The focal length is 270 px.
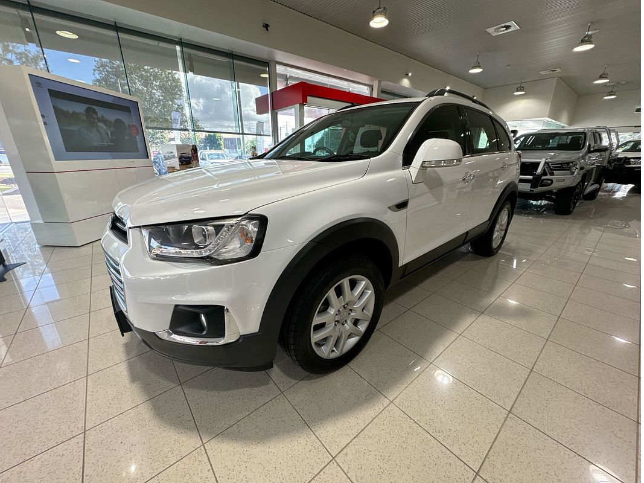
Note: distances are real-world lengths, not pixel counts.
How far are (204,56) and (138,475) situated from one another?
297 inches

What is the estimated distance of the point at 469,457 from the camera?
107 cm

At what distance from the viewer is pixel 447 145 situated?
1463mm

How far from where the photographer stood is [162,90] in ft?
19.3

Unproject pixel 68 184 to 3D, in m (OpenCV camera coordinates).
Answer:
(-3.29, -0.74, 3.50)

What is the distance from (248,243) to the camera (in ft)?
3.18

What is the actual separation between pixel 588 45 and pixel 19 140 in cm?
1136

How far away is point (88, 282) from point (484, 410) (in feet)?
10.7

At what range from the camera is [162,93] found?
19.3 ft

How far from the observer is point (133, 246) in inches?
41.0

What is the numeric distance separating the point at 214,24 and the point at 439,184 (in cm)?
590

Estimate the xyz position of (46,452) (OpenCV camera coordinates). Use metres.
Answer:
(-1.11, 0.85, 1.08)

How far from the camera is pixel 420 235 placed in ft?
5.64

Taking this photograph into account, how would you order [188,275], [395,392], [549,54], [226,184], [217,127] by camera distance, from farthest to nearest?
[549,54] → [217,127] → [395,392] → [226,184] → [188,275]

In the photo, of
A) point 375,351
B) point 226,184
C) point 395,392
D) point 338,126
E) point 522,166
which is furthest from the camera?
point 522,166

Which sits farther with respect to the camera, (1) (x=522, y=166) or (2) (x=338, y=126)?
(1) (x=522, y=166)

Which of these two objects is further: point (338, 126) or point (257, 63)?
point (257, 63)

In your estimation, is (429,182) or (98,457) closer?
(98,457)

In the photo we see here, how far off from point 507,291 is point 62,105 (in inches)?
218

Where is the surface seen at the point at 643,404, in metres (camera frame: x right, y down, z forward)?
(1.49, 0.75, 1.28)

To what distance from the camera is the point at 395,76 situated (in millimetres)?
8883

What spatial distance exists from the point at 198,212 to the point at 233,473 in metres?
0.98

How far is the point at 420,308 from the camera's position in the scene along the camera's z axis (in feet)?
6.78
